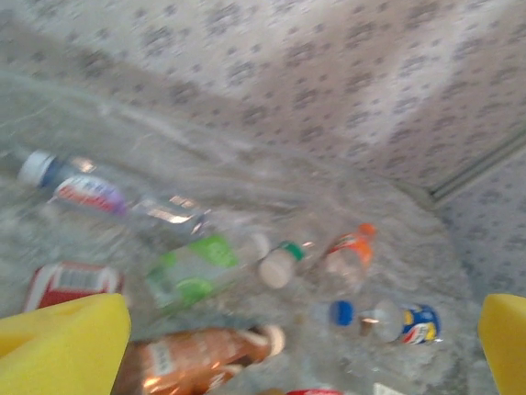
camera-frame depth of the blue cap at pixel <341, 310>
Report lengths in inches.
17.8 inches
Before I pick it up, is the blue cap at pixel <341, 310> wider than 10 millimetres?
Yes
